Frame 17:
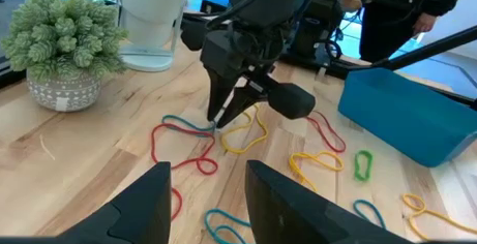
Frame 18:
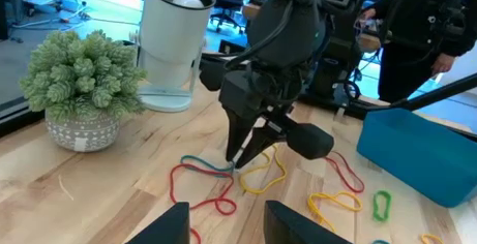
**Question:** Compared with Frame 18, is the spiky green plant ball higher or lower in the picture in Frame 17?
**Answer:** higher

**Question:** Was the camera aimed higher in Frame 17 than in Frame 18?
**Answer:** no

